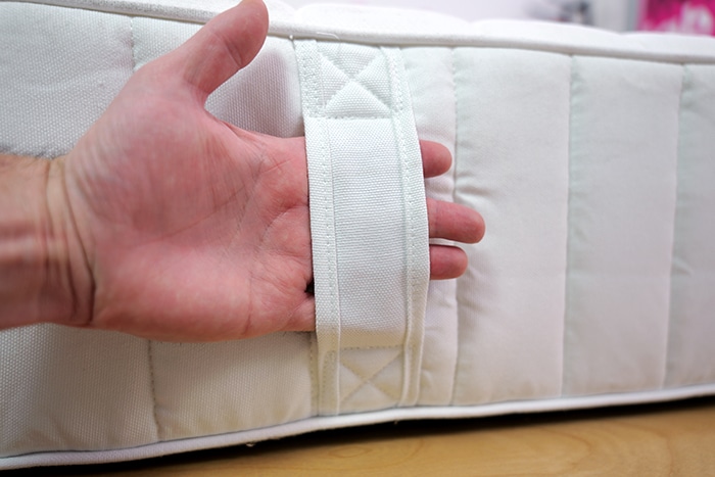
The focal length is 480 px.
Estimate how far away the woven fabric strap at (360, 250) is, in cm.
21.1
